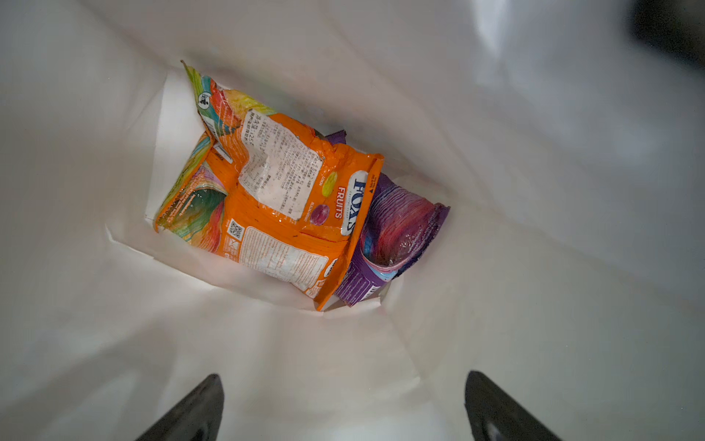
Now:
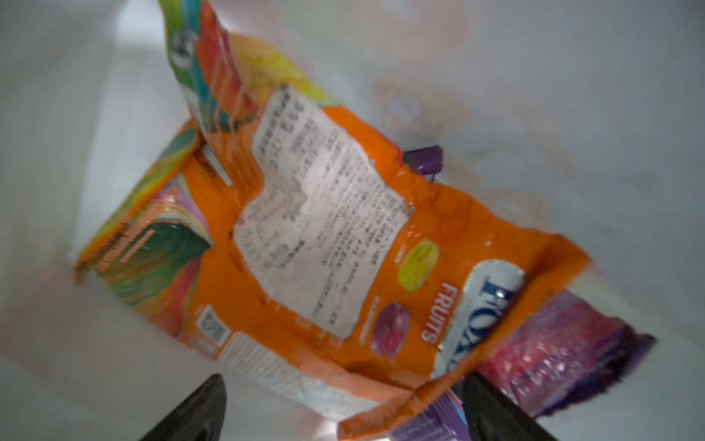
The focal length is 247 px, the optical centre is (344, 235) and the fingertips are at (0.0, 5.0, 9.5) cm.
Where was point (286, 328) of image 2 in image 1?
[269, 217]
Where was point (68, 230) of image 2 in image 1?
[143, 206]
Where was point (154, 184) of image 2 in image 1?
[192, 168]
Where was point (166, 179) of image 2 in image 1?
[198, 165]
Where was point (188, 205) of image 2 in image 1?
[211, 177]
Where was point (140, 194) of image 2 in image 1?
[185, 176]
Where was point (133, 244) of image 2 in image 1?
[185, 204]
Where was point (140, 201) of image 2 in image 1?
[186, 179]
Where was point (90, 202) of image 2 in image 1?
[153, 190]
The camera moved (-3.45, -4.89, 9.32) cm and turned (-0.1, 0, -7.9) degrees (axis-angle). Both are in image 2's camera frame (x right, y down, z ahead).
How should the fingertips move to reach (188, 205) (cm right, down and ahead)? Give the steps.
In image 1: (211, 177)
Lens distortion: small
With the camera's turn undone = (211, 177) rotated by (0.1, 0, 7.9) degrees = (220, 159)
Shift in y = 159 - 205 = -46 px
Pixels from centre = 159 - 235 = -76 px
Depth = (focal length * move down - pixels from centre * move ahead) / shift = (247 * (-4.89) - (-76) * 9.32) / (-46) = (-1207.83 - (-708.32)) / (-46) = -499.51 / (-46) = 10.9 cm
Right of the camera = (x - centre x) * depth / focal length = (188 - 344) * 10.9 / 247 = -6.9 cm
Down from the camera = (y - centre y) * depth / focal length = (205 - 235) * 10.9 / 247 = -1.3 cm
From the fingertips = (right, down, depth) - fingertips = (-6.9, -1.3, 10.9) - (0.0, 5.0, 9.5) = (-6.9, -6.3, 1.4) cm
Is that point where the fingertips would close? no
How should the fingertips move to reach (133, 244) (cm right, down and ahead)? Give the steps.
In image 1: (185, 204)
Lens distortion: small
With the camera's turn undone = (185, 204) rotated by (0.1, 0, 7.9) degrees = (191, 182)
Shift in y = 182 - 244 = -62 px
Pixels from centre = 182 - 235 = -53 px
Depth = (focal length * move down - pixels from centre * move ahead) / shift = (247 * (-4.89) - (-53) * 9.32) / (-62) = (-1207.83 - (-493.96)) / (-62) = -713.87 / (-62) = 11.5 cm
Right of the camera = (x - centre x) * depth / focal length = (133 - 344) * 11.5 / 247 = -9.8 cm
Down from the camera = (y - centre y) * depth / focal length = (244 - 235) * 11.5 / 247 = 0.4 cm
From the fingertips = (right, down, depth) - fingertips = (-9.8, 0.4, 11.5) - (0.0, 5.0, 9.5) = (-9.8, -4.6, 2.0) cm
Is that point where the fingertips would close? no
